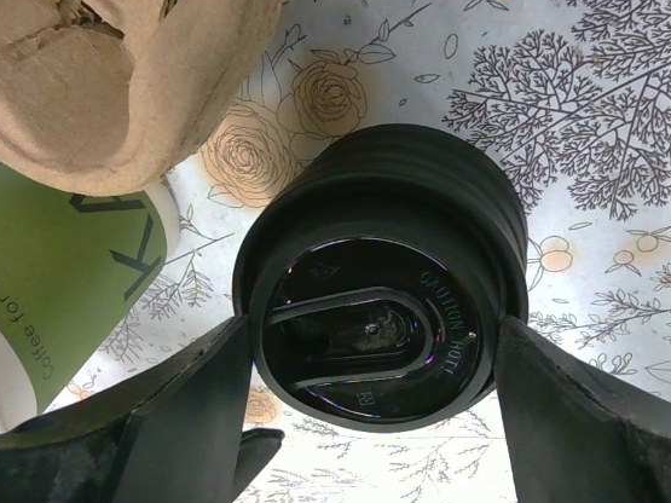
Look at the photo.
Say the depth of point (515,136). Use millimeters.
The depth is 167 millimeters.
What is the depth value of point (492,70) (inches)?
It's about 6.3 inches away.
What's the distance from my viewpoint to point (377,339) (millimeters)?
Approximately 146 millimeters.
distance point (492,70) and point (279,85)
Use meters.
My estimate is 0.072 meters.
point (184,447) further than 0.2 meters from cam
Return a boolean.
False
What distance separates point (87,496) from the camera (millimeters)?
Somewhere near 64 millimeters.
